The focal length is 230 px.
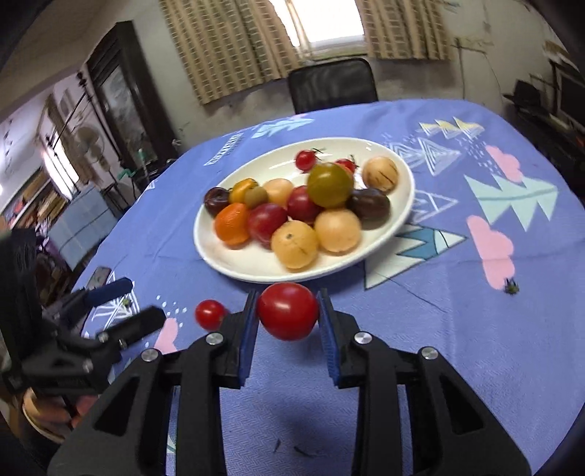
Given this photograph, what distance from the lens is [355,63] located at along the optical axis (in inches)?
30.79

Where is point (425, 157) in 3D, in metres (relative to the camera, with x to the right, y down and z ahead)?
(0.194, -0.117, 0.265)

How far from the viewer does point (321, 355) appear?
14.4 centimetres

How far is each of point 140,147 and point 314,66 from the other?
139.4 centimetres

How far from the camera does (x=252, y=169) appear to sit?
33.3 cm

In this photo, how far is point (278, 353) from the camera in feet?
0.51

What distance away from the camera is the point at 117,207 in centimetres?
217.1

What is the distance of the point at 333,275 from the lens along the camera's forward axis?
0.19m

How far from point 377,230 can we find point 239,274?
0.420 ft

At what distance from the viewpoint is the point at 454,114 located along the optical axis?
317mm

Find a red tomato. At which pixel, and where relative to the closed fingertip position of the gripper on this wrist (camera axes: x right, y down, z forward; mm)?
(288, 310), offset (-2, -3, -26)

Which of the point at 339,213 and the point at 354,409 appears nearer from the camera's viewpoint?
the point at 354,409

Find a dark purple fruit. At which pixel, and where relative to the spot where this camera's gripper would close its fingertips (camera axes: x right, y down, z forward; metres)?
(370, 207), offset (0.070, -0.064, 0.058)

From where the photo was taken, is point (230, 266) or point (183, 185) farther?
point (183, 185)

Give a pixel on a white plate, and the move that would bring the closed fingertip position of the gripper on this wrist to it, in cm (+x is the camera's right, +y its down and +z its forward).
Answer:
[234,271], offset (-4.7, -1.0, 5.3)

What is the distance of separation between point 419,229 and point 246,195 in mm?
179

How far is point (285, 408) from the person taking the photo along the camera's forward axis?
0.12m

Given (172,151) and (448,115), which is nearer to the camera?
(448,115)

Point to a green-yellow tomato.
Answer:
(330, 185)

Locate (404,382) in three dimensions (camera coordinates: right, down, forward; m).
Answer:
(0.042, 0.052, 0.062)

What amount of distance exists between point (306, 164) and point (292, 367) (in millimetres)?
256
